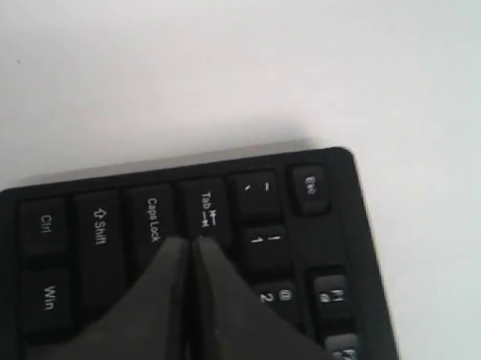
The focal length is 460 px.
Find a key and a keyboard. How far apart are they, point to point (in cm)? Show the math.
Key: pixel (97, 210), depth ≈ 16.4 cm
Keyboard: pixel (64, 248), depth ≈ 16.1 cm
Gap across the image ≈ 1.7 cm
Depth gap = 16.4 − 16.1 = 0.3 cm
Distance = √(gap across the image² + depth gap²) = √(1.7² + 0.3²) = 1.7 cm
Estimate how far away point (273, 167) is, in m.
0.172
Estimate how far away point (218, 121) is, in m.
0.194
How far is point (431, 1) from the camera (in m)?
0.211
